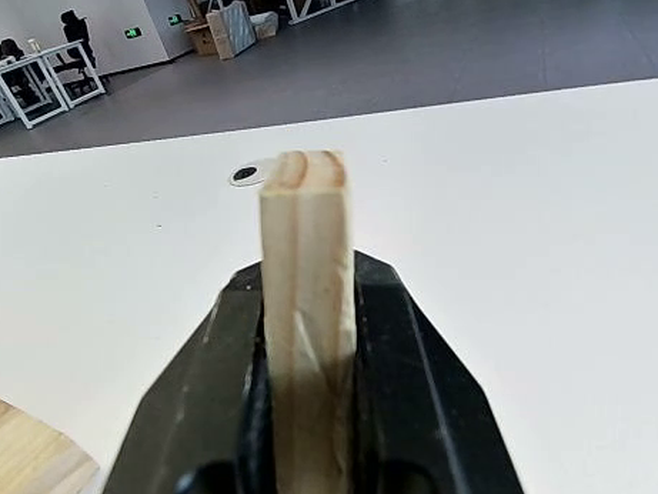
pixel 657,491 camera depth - 0.165 m
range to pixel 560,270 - 0.261 m
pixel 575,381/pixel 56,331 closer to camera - pixel 575,381
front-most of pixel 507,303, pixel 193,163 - pixel 507,303
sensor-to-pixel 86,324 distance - 0.325 m
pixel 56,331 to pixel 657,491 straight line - 0.371 m
